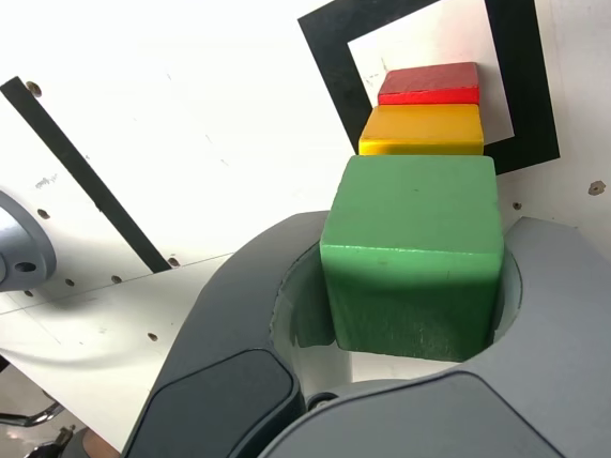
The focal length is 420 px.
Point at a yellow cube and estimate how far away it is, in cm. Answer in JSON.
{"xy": [439, 130], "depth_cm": 14.2}
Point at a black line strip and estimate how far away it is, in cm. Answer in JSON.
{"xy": [141, 248], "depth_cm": 30.9}
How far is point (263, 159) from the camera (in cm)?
24.3
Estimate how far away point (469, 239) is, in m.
0.09
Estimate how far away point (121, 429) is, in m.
0.51
